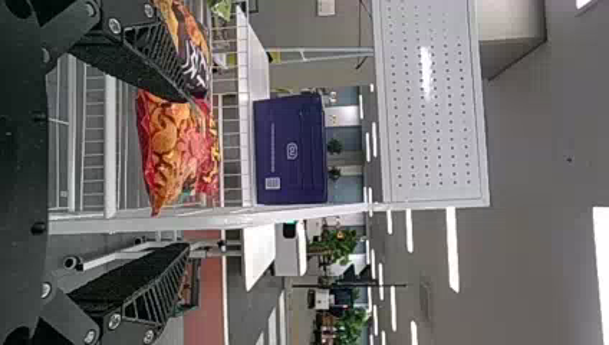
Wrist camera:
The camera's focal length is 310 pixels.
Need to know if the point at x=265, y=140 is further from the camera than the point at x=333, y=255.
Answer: no
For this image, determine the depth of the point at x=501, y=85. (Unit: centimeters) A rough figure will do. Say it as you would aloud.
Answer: two hundred seventy-one centimetres
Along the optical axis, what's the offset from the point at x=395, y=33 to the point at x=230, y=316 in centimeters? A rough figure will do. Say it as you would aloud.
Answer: two hundred thirteen centimetres
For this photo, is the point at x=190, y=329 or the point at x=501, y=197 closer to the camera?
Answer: the point at x=190, y=329
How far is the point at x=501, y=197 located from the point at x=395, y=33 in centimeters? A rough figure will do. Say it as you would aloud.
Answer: two hundred seventy-seven centimetres
